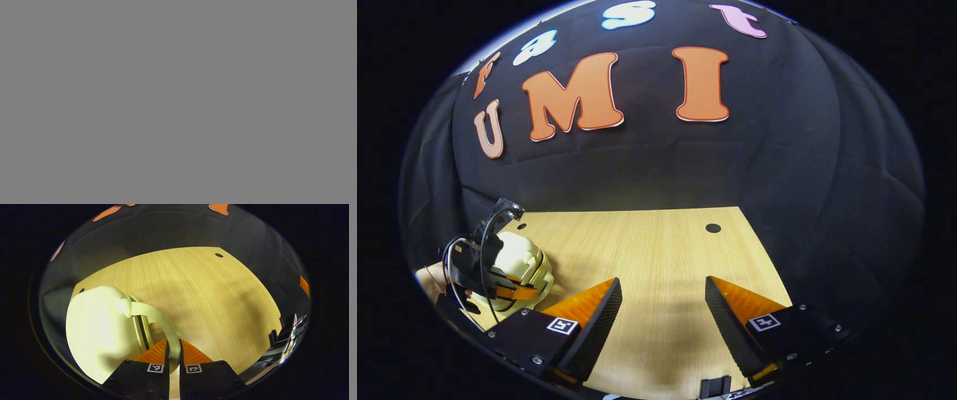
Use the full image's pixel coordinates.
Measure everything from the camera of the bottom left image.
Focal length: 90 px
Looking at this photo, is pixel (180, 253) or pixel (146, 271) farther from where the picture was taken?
pixel (180, 253)
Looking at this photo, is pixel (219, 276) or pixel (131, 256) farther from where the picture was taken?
pixel (131, 256)
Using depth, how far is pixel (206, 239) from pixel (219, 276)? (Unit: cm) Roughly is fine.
31 cm
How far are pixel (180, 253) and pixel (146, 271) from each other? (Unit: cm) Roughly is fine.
22 cm
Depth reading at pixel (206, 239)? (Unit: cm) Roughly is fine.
39 cm
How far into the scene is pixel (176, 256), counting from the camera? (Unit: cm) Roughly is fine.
39 cm
